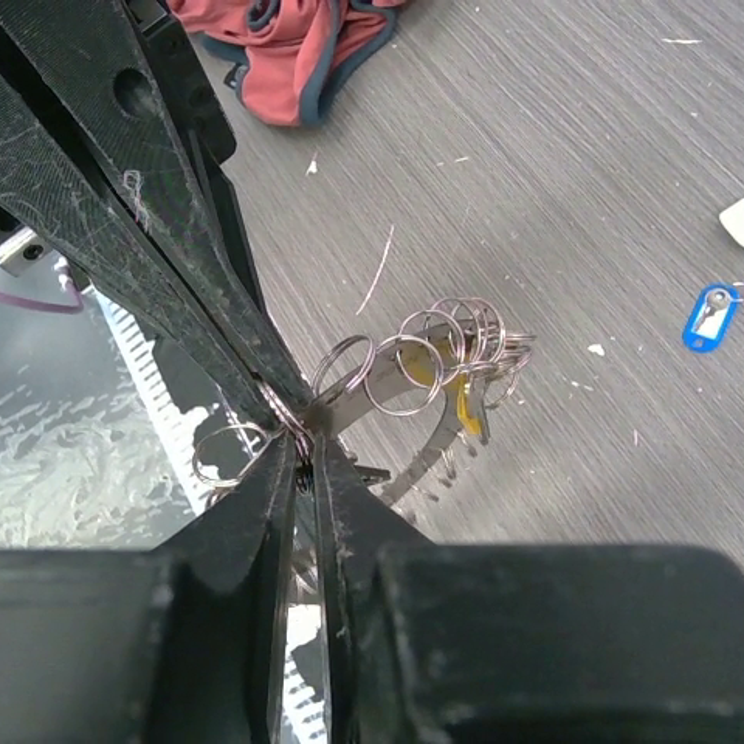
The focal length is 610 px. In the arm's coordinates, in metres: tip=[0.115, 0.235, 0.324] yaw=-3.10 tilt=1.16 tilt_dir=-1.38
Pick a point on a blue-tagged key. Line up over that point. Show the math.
Blue-tagged key: at (709, 324)
Where the gripper would land: (454, 510)
Error right in the image ≈ 0.175 m
Error up in the image ≈ 0.116 m
Image right, in the arm's axes = (cos(yaw), sin(yaw)) = (cos(-3.10), sin(-3.10)) = (-0.999, -0.042)
Image up, in the arm's axes = (-sin(yaw), cos(yaw)) = (0.042, -0.999)
Move = error right · image right + error up · image up = 0.175 · (-0.999, -0.042) + 0.116 · (0.042, -0.999) = (-0.170, -0.123) m
Target = tip + move = (0.115, 0.235) + (-0.170, -0.123) = (-0.055, 0.112) m
Length of the move = √((-0.170)² + (-0.123)²) = 0.210 m
Lined up to begin with (within 0.02 m)? 0.210 ≥ 0.02, so no
